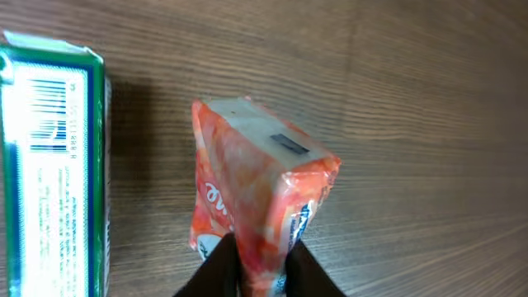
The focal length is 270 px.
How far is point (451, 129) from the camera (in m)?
0.25
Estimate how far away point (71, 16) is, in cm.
10.6
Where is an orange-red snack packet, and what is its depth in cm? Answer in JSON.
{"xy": [266, 169], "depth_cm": 6.8}
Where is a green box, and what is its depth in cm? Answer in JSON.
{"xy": [54, 83], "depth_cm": 8.0}
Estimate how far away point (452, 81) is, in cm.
24.4
